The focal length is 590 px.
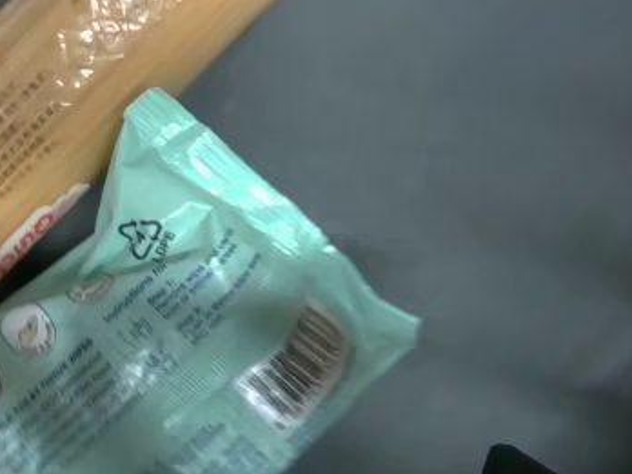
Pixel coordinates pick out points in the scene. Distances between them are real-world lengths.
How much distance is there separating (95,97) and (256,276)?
5.1cm

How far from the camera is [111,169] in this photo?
0.405 ft

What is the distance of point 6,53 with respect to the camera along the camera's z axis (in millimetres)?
107

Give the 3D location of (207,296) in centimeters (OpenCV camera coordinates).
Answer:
(-2.3, 1.3, 12.4)

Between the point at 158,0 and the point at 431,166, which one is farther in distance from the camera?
the point at 431,166

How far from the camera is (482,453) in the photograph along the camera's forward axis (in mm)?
165

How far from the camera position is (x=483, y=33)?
15.9 cm

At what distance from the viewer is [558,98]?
0.537ft

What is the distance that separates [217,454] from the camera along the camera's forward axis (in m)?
0.13

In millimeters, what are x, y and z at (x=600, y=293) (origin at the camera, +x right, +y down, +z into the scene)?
(73, 15, 167)

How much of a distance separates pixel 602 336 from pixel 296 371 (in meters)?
0.09

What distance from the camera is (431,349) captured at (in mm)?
162

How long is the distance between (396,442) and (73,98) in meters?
0.12

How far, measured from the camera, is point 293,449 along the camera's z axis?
0.421 ft

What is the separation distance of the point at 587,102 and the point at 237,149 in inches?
3.54

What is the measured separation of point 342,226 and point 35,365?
0.270 ft

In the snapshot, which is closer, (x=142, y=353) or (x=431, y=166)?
(x=142, y=353)

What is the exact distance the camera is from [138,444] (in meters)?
0.12

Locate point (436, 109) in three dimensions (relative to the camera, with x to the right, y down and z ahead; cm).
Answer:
(3.0, -3.2, 15.8)

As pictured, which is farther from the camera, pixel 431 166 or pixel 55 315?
pixel 431 166

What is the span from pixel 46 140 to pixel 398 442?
4.61 inches
